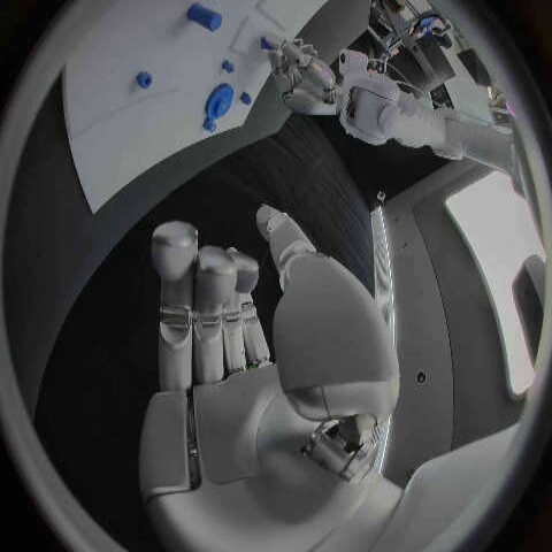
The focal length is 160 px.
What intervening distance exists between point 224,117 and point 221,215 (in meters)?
0.53

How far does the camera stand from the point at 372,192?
2528 mm

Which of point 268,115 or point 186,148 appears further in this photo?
point 268,115

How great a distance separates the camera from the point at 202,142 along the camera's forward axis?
10.88 inches

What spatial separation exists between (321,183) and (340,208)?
37.7 centimetres

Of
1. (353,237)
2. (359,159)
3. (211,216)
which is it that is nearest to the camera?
(211,216)

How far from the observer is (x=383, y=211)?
7.943 ft

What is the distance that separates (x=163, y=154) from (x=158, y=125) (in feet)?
0.19

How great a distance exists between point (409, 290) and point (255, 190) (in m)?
1.72

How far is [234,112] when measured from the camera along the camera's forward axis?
269 mm

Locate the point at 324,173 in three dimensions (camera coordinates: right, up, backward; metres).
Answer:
(0.675, 1.047, -1.732)

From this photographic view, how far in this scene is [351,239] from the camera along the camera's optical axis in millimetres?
1698

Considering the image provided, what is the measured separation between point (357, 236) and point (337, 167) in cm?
102.9

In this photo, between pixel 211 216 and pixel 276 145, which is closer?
pixel 211 216

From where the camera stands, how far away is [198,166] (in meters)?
0.33

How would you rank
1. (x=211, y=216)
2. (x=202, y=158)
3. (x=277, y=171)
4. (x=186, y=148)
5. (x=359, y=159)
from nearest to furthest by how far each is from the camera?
(x=186, y=148), (x=202, y=158), (x=211, y=216), (x=277, y=171), (x=359, y=159)

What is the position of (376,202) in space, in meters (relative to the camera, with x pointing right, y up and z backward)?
(2.125, 1.188, -2.580)

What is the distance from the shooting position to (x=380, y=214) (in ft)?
8.01

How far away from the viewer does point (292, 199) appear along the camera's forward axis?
1179 mm

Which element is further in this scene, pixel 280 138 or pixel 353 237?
pixel 353 237

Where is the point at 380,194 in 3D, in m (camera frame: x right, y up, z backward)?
(2.154, 1.294, -2.472)

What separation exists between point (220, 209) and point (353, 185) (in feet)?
8.64

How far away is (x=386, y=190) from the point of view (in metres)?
2.37
